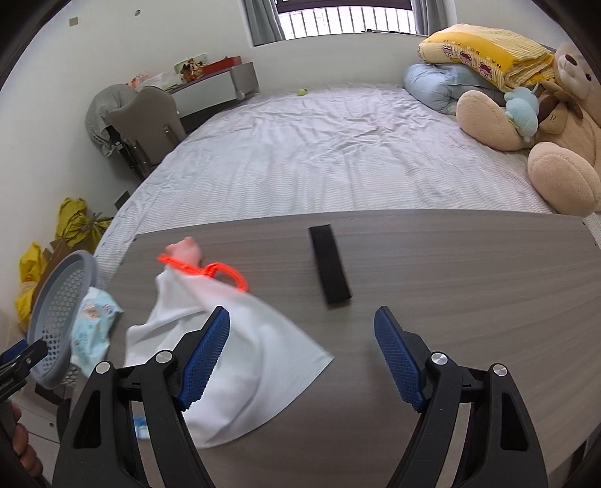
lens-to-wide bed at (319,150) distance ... 55.2cm
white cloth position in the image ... (240,360)
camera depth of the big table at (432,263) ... 18.6cm
